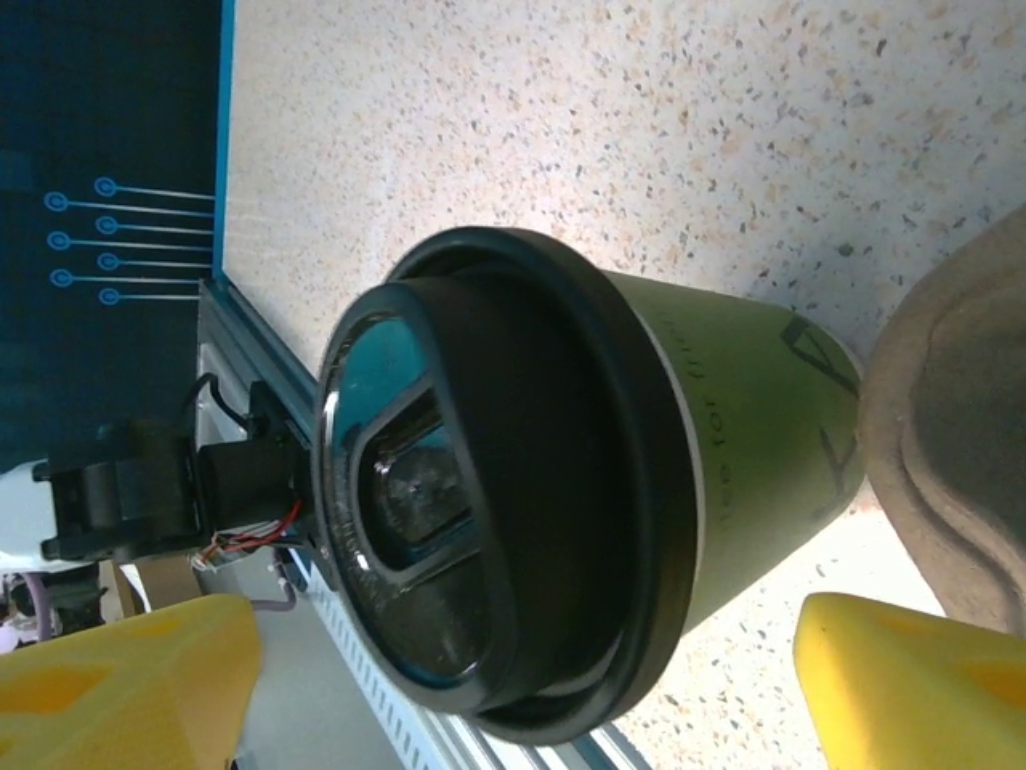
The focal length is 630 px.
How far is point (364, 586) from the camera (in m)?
0.117
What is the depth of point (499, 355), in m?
0.085
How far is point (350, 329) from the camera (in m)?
0.112
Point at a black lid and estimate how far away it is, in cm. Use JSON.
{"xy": [504, 482], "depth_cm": 7.8}
